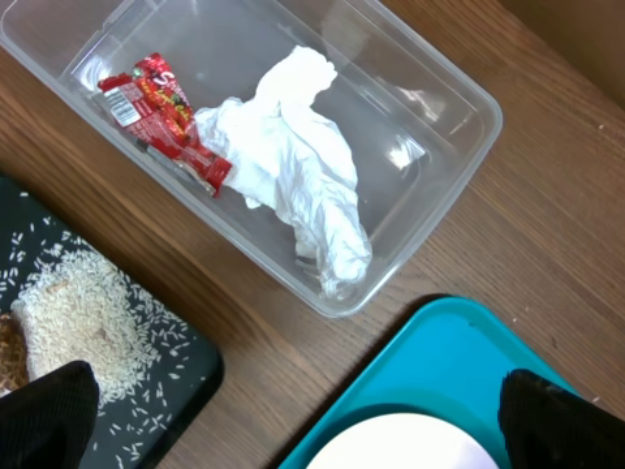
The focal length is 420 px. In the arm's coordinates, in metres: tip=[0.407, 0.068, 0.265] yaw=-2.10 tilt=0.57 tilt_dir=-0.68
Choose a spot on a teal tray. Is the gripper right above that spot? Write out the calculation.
Teal tray: at (434, 375)
Spot straight below the gripper: (267, 309)
Offset right in the image ≈ 0.147 m
Offset up in the image ≈ -0.057 m
Image right, in the arm's axes = (cos(yaw), sin(yaw)) = (cos(-2.10), sin(-2.10)) = (-0.505, -0.863)
Image up, in the arm's axes = (-sin(yaw), cos(yaw)) = (0.863, -0.505)
Move = offset right × image right + offset up × image up = 0.147 × (-0.505, -0.863) + (-0.057) × (0.863, -0.505) = (-0.123, -0.098) m
New position = tip + move = (0.407, 0.068) + (-0.123, -0.098) = (0.284, -0.030) m
Length of the move = √((-0.123)² + (-0.098)²) = 0.157 m
Lined up (within 0.02 m)? 0.157 ≥ 0.02, so no
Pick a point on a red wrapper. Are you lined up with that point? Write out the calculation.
Red wrapper: at (145, 95)
Spot straight below the gripper: (267, 309)
Offset right in the image ≈ -0.106 m
Offset up in the image ≈ 0.175 m
Image right, in the arm's axes = (cos(yaw), sin(yaw)) = (cos(-2.10), sin(-2.10)) = (-0.505, -0.863)
Image up, in the arm's axes = (-sin(yaw), cos(yaw)) = (0.863, -0.505)
Move = offset right × image right + offset up × image up = -0.106 × (-0.505, -0.863) + 0.175 × (0.863, -0.505) = (0.205, 0.003) m
New position = tip + move = (0.407, 0.068) + (0.205, 0.003) = (0.612, 0.071) m
Length of the move = √(0.205² + 0.003²) = 0.205 m
Lined up (within 0.02 m)? 0.205 ≥ 0.02, so no
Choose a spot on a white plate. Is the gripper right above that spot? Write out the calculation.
White plate: at (396, 440)
Spot straight below the gripper: (267, 309)
Offset right in the image ≈ 0.112 m
Offset up in the image ≈ -0.111 m
Image right, in the arm's axes = (cos(yaw), sin(yaw)) = (cos(-2.10), sin(-2.10)) = (-0.505, -0.863)
Image up, in the arm's axes = (-sin(yaw), cos(yaw)) = (0.863, -0.505)
Move = offset right × image right + offset up × image up = 0.112 × (-0.505, -0.863) + (-0.111) × (0.863, -0.505) = (-0.152, -0.041) m
New position = tip + move = (0.407, 0.068) + (-0.152, -0.041) = (0.255, 0.027) m
Length of the move = √((-0.152)² + (-0.041)²) = 0.157 m
Lined up (within 0.02 m)? 0.157 ≥ 0.02, so no
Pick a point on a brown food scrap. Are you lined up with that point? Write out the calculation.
Brown food scrap: at (0, 334)
Spot straight below the gripper: (267, 309)
Offset right in the image ≈ -0.208 m
Offset up in the image ≈ -0.021 m
Image right, in the arm's axes = (cos(yaw), sin(yaw)) = (cos(-2.10), sin(-2.10)) = (-0.505, -0.863)
Image up, in the arm's axes = (-sin(yaw), cos(yaw)) = (0.863, -0.505)
Move = offset right × image right + offset up × image up = -0.208 × (-0.505, -0.863) + (-0.021) × (0.863, -0.505) = (0.087, 0.190) m
New position = tip + move = (0.407, 0.068) + (0.087, 0.190) = (0.494, 0.258) m
Length of the move = √(0.087² + 0.190²) = 0.209 m
Lined up (within 0.02 m)? 0.209 ≥ 0.02, so no
